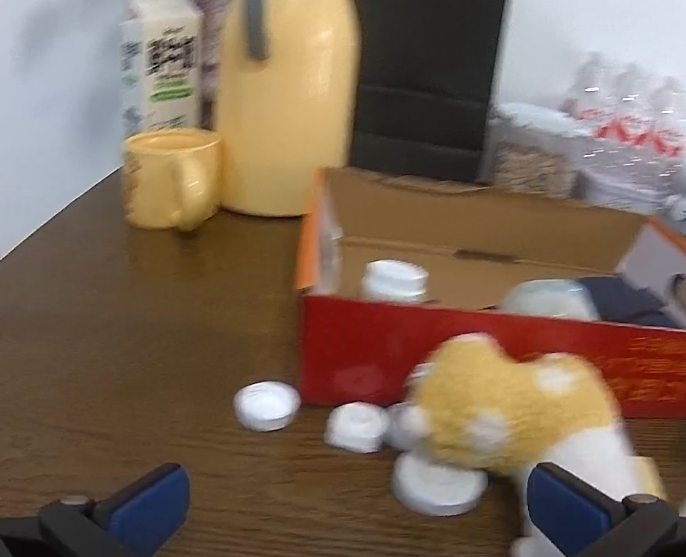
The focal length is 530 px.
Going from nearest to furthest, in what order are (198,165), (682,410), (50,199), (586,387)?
(586,387) → (682,410) → (198,165) → (50,199)

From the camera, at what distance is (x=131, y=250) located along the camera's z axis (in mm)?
439

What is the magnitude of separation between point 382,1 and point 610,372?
492 mm

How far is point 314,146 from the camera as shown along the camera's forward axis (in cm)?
50.9

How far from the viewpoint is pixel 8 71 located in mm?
703

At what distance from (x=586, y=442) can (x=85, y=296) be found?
0.345 m

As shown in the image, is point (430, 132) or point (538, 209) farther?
point (430, 132)

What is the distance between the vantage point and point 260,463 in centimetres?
24.5

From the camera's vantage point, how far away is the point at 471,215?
47.1 centimetres

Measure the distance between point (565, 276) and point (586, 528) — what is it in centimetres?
41.8

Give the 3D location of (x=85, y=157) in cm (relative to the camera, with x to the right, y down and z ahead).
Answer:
(-41.1, -20.2, 76.9)

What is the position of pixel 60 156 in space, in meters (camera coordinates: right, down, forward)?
(-0.460, -0.209, 0.770)

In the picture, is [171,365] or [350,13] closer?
[171,365]

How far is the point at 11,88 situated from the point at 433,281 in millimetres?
757

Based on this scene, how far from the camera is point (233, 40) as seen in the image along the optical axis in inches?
18.15

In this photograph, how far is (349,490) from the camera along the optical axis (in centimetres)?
23.5

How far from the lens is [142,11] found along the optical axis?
0.504m

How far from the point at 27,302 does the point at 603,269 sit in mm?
523

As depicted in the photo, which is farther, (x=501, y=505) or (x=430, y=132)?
(x=430, y=132)

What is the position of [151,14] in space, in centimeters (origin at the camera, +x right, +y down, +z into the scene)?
(-21.0, -29.5, 50.7)

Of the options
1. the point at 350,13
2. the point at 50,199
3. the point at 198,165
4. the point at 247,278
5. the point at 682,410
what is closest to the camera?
the point at 682,410

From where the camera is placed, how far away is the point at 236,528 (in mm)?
209

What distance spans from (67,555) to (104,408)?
214 millimetres
